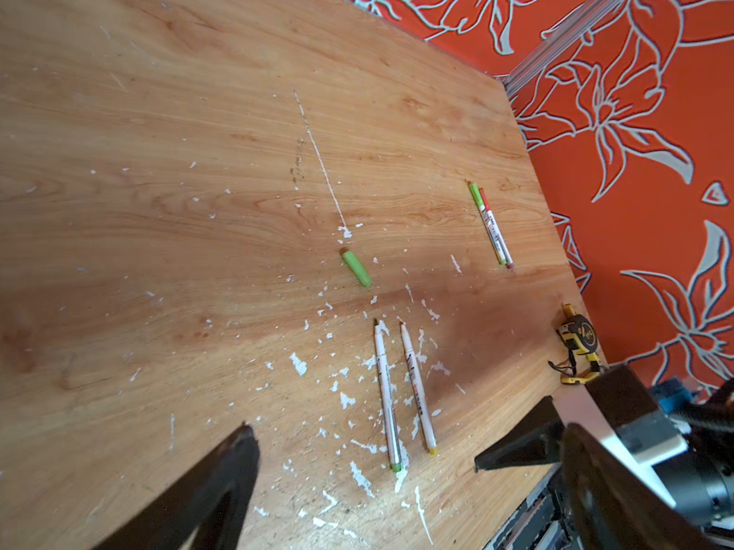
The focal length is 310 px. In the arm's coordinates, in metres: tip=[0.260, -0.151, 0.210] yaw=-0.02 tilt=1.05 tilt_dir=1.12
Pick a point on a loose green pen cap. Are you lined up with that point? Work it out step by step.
Loose green pen cap: pixel (357, 269)
Going straight down, the gripper lands at: (249, 431)
Gap right in the image ≈ 0.077 m
Gap up in the image ≈ 0.146 m
Image right, in the arm's axes = (cos(yaw), sin(yaw)) = (cos(-0.02), sin(-0.02)) = (1.000, -0.020)
Image up, in the arm's axes = (-sin(yaw), cos(yaw)) = (0.020, 1.000)
Move = gap right × image right + gap up × image up = 0.077 × (1.000, -0.020) + 0.146 × (0.020, 1.000) = (0.080, 0.144) m
Goal = tip + move = (0.260, -0.151) + (0.080, 0.144) = (0.340, -0.007) m
Distance to move = √(0.080² + 0.144²) = 0.165 m
Lined up (within 0.02 m)? 0.165 ≥ 0.02, so no
